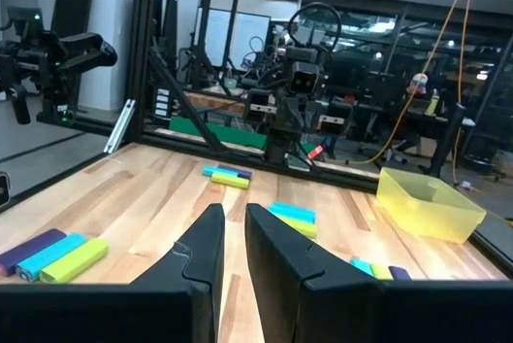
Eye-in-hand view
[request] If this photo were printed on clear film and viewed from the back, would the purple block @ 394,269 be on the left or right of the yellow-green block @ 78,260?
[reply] left
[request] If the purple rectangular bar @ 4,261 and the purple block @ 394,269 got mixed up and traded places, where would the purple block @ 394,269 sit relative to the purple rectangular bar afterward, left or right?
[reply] left
